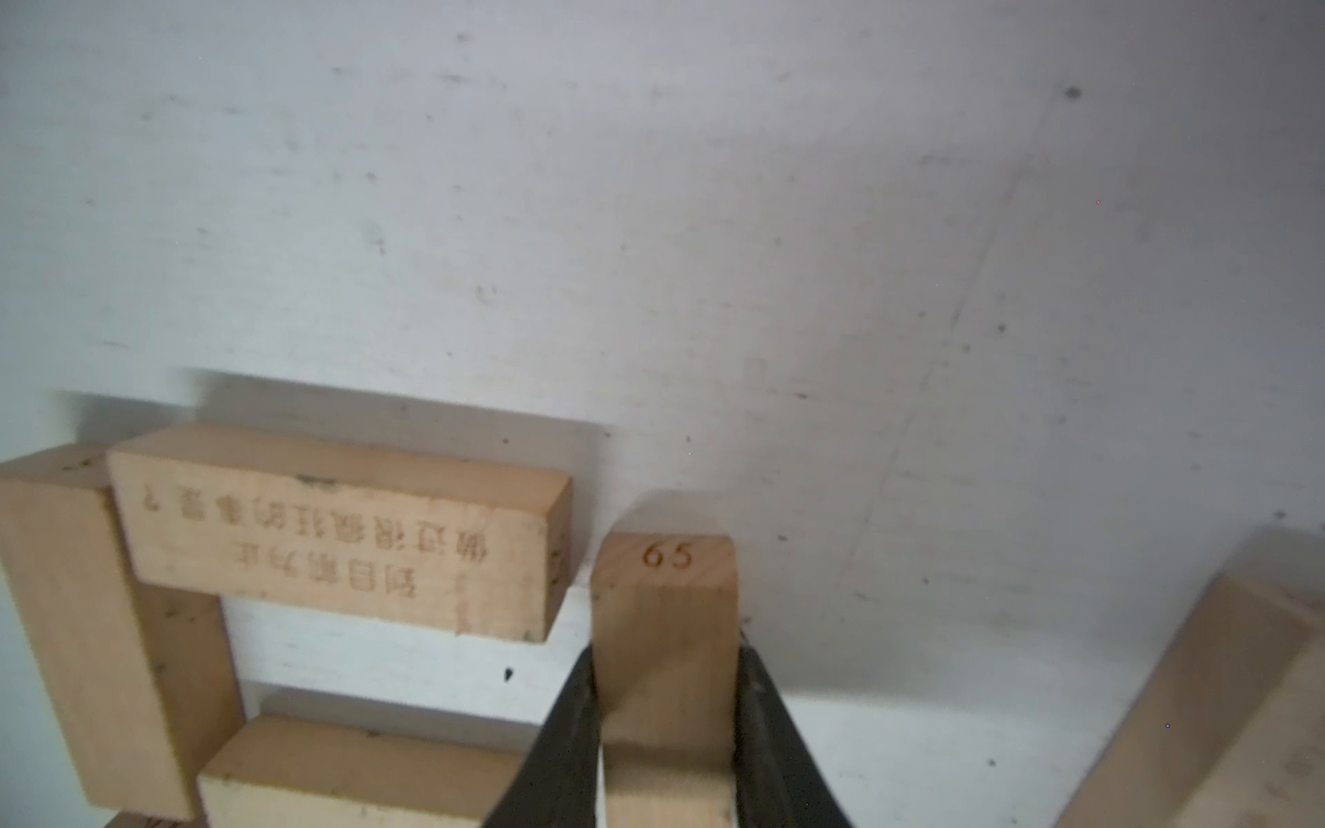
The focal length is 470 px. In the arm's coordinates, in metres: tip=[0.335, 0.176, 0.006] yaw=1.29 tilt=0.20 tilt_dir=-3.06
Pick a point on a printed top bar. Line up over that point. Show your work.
Printed top bar: pixel (338, 545)
Going straight down, the gripper lands at: (662, 678)
Gap right in the image ≈ -0.051 m
Gap up in the image ≈ 0.035 m
Image right, in the arm's axes = (cos(yaw), sin(yaw)) = (cos(1.29), sin(1.29)) = (0.277, 0.961)
Image up, in the arm's axes = (-sin(yaw), cos(yaw)) = (-0.961, 0.277)
Move = gap right × image right + gap up × image up = -0.051 × (0.277, 0.961) + 0.035 × (-0.961, 0.277) = (-0.048, -0.039) m
Goal = tip + move = (0.335, 0.176) + (-0.048, -0.039) = (0.287, 0.137) m
Length of the move = √((-0.048)² + (-0.039)²) = 0.062 m
Lined up before moving (within 0.02 m)? 0.062 ≥ 0.02, so no
